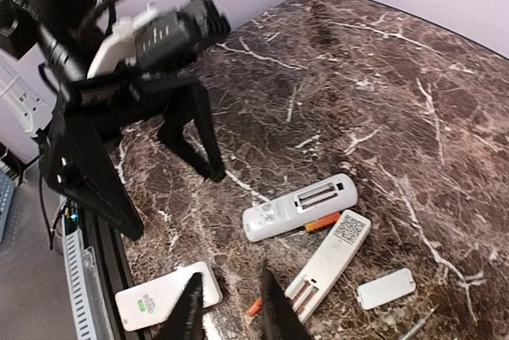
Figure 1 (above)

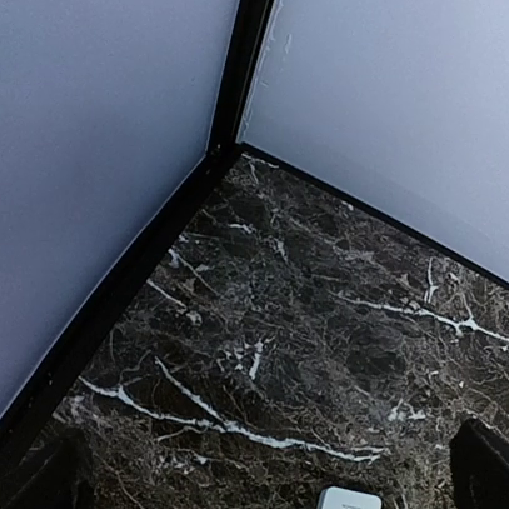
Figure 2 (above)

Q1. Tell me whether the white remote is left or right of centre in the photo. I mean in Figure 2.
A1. right

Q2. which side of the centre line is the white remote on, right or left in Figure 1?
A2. right

